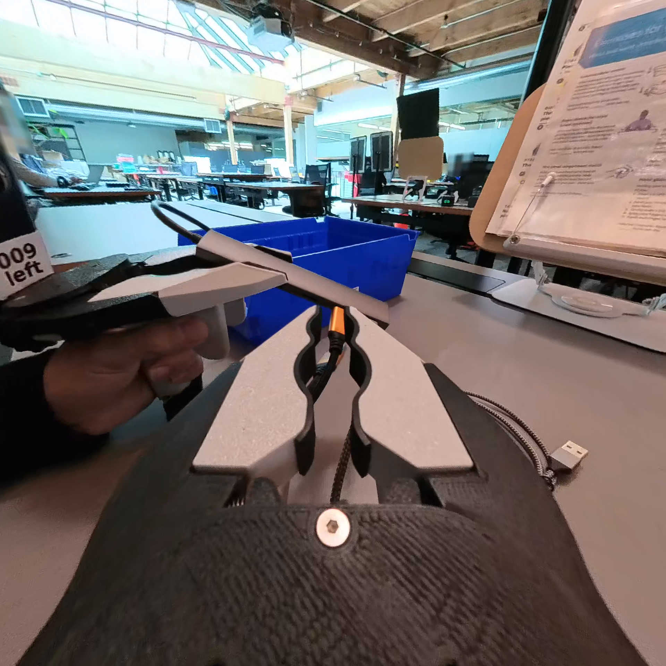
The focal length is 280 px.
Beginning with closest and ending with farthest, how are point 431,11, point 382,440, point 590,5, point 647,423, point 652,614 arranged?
point 382,440 < point 652,614 < point 647,423 < point 590,5 < point 431,11

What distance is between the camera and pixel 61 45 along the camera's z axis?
168.94 inches

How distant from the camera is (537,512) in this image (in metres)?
0.056

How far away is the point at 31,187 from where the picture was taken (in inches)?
87.24

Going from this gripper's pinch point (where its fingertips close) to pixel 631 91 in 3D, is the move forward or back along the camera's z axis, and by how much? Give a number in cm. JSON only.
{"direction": "forward", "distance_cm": 16.9}

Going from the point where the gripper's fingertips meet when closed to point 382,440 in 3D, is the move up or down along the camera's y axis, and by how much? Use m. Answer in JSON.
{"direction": "down", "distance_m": 0.041}

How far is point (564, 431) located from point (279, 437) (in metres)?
0.259

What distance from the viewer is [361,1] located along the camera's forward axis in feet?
14.044

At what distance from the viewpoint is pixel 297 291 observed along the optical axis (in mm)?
160

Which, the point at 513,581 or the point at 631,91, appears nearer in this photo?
the point at 513,581

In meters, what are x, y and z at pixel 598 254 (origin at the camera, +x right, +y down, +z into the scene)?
(0.292, -0.086, 0.307)

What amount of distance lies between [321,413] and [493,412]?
148 millimetres

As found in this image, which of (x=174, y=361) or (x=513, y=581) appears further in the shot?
(x=174, y=361)

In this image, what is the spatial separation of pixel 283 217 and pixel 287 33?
4986 mm

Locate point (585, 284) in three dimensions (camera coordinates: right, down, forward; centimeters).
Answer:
(161.0, -31.1, 178.5)

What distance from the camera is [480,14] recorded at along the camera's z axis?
499.7cm

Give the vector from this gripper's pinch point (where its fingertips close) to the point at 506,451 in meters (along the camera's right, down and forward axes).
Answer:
(0.042, 0.043, -0.086)

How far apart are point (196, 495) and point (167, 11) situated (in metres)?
7.136

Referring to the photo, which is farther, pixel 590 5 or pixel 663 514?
pixel 590 5

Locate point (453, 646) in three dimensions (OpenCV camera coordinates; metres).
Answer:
(0.016, 0.042, 0.038)

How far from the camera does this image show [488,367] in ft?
0.977

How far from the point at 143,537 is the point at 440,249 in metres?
4.221

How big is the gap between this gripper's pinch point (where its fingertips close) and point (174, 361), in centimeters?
12.3

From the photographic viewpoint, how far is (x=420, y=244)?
4083 mm

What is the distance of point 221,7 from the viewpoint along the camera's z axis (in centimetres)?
400.7

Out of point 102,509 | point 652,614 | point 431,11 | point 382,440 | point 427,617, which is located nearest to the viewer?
point 427,617

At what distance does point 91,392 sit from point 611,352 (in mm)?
501
